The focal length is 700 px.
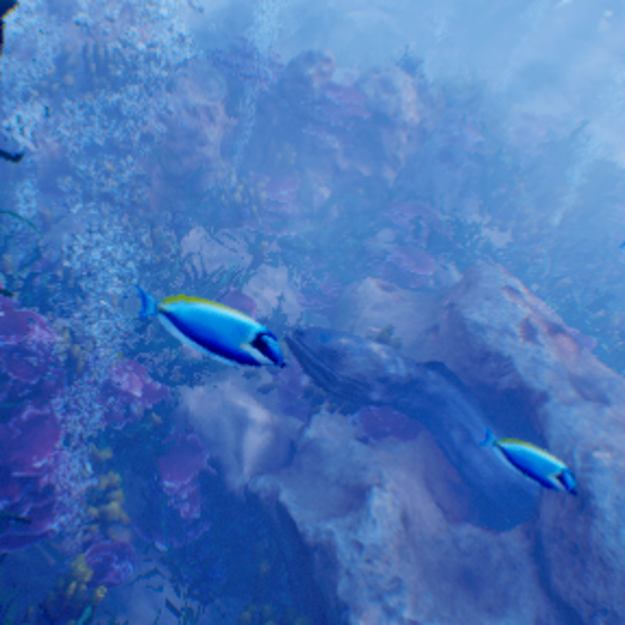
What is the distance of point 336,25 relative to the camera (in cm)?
2259

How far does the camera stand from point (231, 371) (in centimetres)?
1036

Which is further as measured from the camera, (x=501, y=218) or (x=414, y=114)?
(x=501, y=218)

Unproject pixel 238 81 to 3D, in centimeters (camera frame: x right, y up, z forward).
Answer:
(-140, 415, 1243)

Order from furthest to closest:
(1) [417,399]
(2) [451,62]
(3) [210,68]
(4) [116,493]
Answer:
(2) [451,62], (3) [210,68], (1) [417,399], (4) [116,493]

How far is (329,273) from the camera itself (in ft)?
41.9

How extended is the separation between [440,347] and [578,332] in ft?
11.7

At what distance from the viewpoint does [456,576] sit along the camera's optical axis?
7867 millimetres

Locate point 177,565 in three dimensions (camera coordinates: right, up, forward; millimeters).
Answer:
(-1637, -2984, 8105)

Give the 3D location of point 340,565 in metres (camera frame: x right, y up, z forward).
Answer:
(0.23, -2.55, 7.17)

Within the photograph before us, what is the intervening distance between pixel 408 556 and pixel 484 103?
1586 centimetres

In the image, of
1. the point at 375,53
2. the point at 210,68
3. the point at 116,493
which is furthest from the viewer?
the point at 375,53

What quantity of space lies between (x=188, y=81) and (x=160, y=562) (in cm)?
805

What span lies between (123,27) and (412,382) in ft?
27.0

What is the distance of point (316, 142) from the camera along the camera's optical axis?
13.2 metres

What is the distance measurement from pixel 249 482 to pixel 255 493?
0.52 feet

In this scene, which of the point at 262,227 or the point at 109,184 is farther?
the point at 262,227

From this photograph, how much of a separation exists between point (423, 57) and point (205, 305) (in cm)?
2277

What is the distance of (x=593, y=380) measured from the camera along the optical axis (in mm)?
9187

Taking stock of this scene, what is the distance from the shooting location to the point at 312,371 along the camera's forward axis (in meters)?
7.90

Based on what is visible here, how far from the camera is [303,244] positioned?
524 inches

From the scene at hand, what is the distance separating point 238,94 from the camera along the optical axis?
1276 centimetres

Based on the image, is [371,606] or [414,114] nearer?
[371,606]
